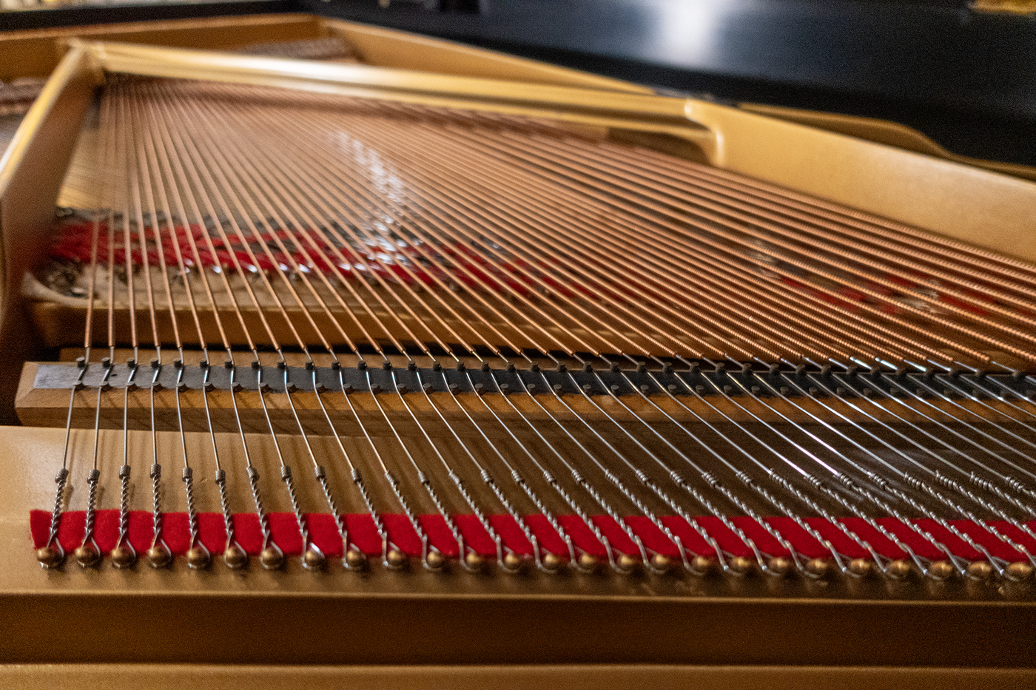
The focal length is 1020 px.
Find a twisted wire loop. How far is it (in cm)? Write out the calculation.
Location: (298, 516)
Opposite edges: (284, 465), (311, 566)
Apparent size = sqrt((311 - 284)^2 + (566 - 465)^2) = 105 px
Physical size ≈ 4.2 cm
Depth = focal length * physical size / apparent size = 1020 * 4.2 / 105 = 40.8 cm
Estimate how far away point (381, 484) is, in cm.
43.4
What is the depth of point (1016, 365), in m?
0.551
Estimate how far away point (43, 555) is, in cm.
37.6
